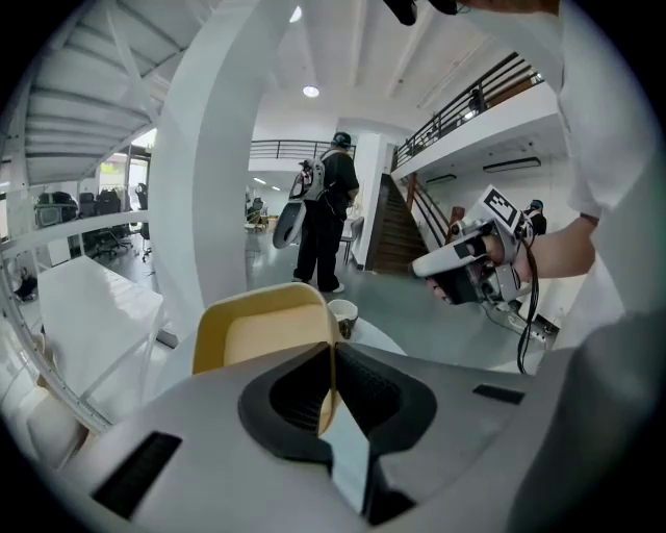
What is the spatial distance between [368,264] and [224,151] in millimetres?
2260

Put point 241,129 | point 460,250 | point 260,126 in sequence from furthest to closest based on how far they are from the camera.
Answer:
point 260,126 > point 241,129 > point 460,250

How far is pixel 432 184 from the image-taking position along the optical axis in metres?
3.877

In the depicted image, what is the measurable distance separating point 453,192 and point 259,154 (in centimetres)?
640.2

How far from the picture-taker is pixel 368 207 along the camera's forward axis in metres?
2.175

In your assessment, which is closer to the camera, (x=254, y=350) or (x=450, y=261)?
(x=254, y=350)

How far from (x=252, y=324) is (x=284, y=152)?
6587 millimetres

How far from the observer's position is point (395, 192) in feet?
13.594

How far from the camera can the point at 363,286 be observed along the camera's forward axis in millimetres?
1957

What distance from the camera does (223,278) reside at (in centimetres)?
46.0

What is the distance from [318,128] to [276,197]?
2.959 metres

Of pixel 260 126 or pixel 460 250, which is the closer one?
pixel 460 250

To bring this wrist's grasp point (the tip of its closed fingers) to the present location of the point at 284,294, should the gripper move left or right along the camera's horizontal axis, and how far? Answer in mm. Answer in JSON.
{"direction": "left", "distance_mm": 54}

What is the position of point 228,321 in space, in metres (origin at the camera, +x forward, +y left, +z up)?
(0.164, 0.125, -0.066)

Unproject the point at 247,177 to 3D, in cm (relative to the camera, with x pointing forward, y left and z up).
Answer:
(48.7, 31.0, 32.1)

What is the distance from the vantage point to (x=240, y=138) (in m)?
0.382

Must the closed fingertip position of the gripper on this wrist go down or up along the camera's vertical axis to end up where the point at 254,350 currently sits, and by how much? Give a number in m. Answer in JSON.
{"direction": "down", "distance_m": 0.038}

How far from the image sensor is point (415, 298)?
179.5cm

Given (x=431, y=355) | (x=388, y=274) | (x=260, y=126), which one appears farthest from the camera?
(x=260, y=126)

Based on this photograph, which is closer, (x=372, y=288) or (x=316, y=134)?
(x=372, y=288)

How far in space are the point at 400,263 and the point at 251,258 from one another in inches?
96.17

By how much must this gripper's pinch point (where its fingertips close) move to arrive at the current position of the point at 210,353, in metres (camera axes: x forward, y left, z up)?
(0.038, 0.155, -0.053)

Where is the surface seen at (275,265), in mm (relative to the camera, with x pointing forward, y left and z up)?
(2230, 841, 0)

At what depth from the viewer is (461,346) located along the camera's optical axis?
109.5cm

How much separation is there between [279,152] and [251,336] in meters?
6.643

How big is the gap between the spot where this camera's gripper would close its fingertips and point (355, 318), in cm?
34.7

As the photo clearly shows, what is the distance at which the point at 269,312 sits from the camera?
16.1 cm
